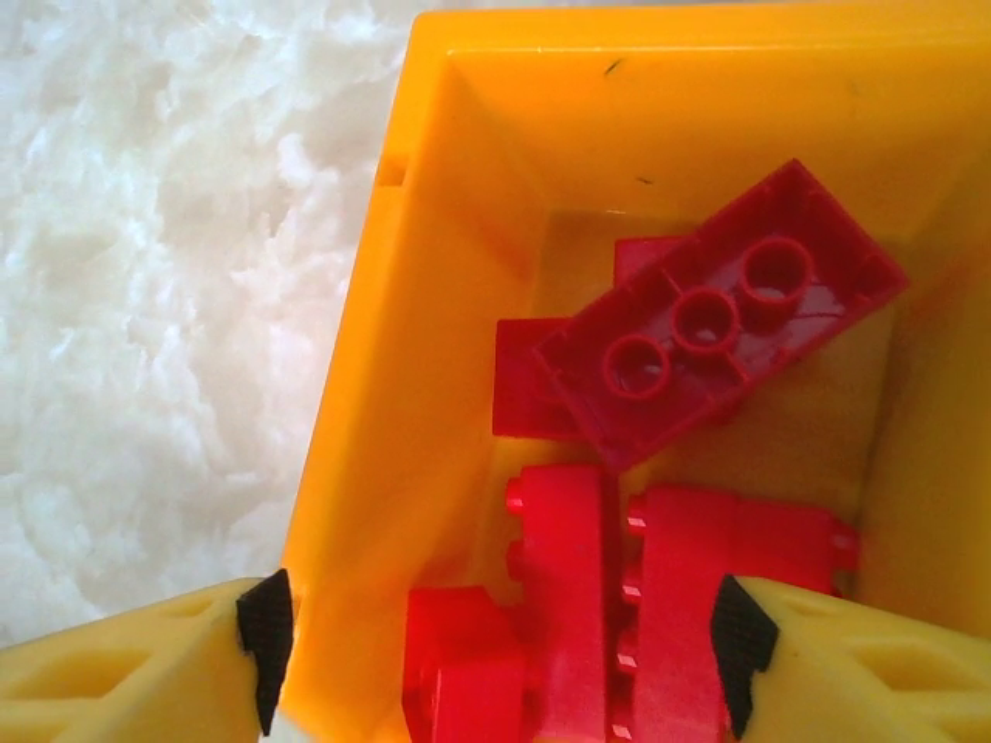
If the image is split into two equal columns numbered 0 and 1 from the right, which holds the red lego at pixel (779, 271), column 1 or column 0?
Column 0.
Looking at this photo's reflection in a mirror, which side of the picture is the red lego at pixel (779, 271) on, left or right?
Left.
